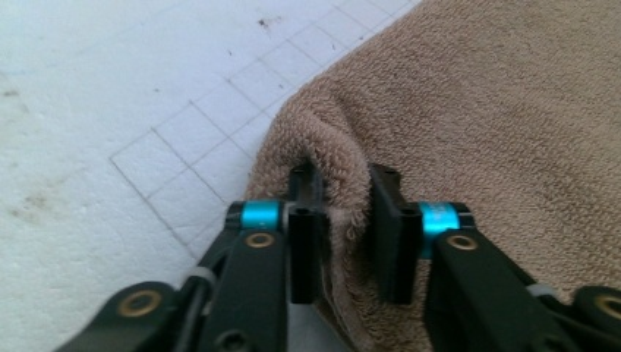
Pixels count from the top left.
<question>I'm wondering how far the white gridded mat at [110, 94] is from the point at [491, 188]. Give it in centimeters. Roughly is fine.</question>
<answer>Around 16 centimeters.</answer>
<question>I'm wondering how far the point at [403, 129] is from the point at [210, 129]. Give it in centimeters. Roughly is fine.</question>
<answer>Around 8 centimeters.</answer>
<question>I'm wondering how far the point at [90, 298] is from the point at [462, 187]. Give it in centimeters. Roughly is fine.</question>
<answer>Around 13 centimeters.</answer>
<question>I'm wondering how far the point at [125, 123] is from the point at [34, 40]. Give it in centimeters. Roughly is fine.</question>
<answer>Around 7 centimeters.</answer>
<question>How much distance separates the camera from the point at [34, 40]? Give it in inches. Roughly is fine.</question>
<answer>Around 6 inches.</answer>
